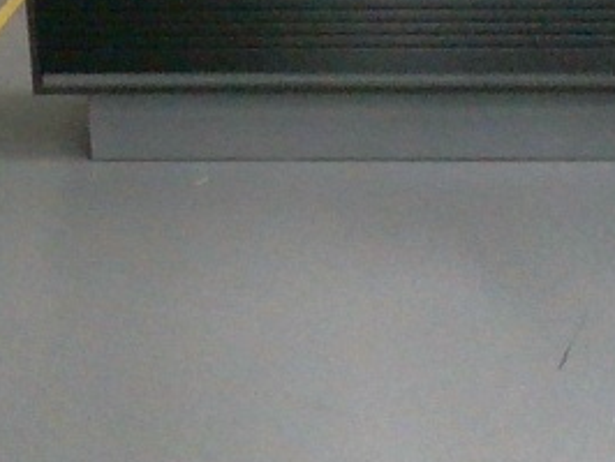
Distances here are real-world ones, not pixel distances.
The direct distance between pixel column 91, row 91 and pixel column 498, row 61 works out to 0.76 metres.
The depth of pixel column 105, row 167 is 1.85 metres.
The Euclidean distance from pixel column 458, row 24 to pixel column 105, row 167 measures 0.72 metres.
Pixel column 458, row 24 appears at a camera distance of 1.79 metres.
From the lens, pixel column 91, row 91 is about 1.76 metres away.
